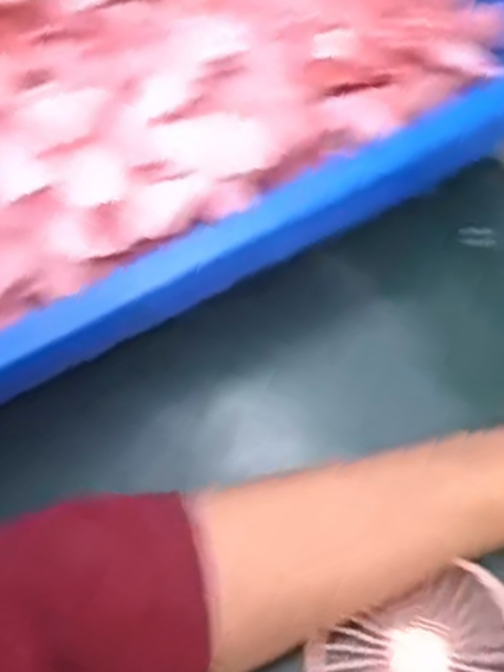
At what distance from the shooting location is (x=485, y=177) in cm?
46.6

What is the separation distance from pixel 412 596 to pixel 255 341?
150mm

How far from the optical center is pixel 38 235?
1.389 ft

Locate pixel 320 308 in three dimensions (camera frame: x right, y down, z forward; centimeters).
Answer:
(3.5, -1.4, 48.0)

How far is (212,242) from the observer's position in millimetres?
405

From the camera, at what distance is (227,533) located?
0.396 meters

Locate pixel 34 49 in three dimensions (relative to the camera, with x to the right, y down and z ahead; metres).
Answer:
(-0.099, -0.133, 0.450)

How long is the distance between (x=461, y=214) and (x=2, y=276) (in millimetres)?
219

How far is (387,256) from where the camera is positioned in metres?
0.473

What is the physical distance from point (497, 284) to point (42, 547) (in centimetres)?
25.5

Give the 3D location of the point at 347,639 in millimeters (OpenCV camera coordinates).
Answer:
(41, 125, 401)

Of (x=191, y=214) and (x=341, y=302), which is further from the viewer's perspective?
(x=341, y=302)

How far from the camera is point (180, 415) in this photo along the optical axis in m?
0.498

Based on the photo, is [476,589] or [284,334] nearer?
[476,589]

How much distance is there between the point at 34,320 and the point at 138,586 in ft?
0.391

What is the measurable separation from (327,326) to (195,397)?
0.076m

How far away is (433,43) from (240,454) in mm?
231

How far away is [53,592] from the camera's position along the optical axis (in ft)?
1.173

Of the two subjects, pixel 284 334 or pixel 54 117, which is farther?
pixel 284 334

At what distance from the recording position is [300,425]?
50.2 cm

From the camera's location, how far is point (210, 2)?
19.30 inches
